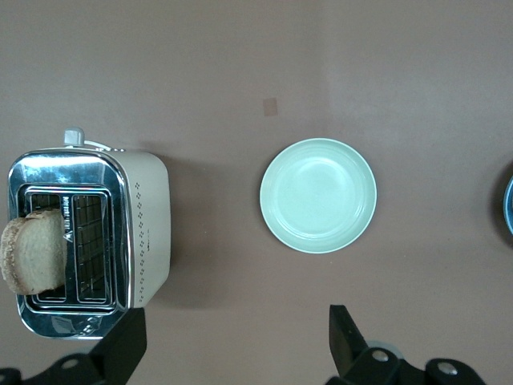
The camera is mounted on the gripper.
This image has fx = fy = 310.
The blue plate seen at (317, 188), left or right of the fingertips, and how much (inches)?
Around 4.4in right.
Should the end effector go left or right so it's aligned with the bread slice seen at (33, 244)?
I'd say left.
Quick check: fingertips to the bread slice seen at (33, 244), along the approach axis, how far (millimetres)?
Something like 197mm.
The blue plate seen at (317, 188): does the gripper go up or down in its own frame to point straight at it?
Move the gripper up.
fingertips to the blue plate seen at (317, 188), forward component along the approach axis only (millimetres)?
Around 386mm forward.
